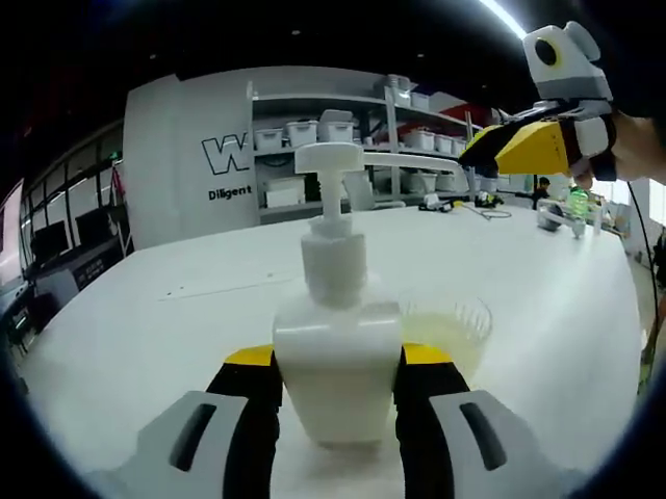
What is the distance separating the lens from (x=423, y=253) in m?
0.515

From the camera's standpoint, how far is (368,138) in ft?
7.406

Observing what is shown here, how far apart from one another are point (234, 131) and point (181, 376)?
2.517m

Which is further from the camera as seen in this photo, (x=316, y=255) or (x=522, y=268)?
(x=522, y=268)

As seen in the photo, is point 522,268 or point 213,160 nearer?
point 522,268

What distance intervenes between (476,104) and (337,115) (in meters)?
3.155

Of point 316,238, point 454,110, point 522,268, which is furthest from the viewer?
point 454,110

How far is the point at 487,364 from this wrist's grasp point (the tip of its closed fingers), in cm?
18.6

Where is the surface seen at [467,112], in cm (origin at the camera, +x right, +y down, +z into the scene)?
(192.8, -205.1, 237.0)

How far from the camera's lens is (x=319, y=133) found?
195.0 cm

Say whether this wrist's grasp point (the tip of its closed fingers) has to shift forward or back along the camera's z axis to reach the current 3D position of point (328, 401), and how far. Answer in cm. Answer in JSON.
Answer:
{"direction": "back", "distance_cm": 3.3}

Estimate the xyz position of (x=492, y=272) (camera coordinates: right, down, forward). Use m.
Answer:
(0.317, 0.046, 0.369)

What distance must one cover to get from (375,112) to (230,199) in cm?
195.5

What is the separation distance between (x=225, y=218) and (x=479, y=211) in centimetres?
239.0

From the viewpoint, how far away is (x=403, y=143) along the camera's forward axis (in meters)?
2.525

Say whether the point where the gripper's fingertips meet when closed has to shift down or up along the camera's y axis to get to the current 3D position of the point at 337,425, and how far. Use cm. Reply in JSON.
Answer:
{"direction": "down", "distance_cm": 5.5}

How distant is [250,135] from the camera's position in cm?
168.9

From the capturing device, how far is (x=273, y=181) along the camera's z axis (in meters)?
2.020

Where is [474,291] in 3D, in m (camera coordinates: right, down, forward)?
(0.230, 0.070, 0.318)

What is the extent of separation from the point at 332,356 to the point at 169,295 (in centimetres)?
46.3

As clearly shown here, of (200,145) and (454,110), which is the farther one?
(454,110)

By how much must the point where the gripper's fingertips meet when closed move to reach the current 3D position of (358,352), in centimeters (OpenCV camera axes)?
(1.1, -0.9, -4.3)

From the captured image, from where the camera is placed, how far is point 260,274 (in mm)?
454

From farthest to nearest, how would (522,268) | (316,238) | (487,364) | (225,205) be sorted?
1. (225,205)
2. (522,268)
3. (487,364)
4. (316,238)

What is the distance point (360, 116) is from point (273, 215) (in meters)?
1.605

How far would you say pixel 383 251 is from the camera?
1.801 feet

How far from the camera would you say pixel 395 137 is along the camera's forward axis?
83.53 inches
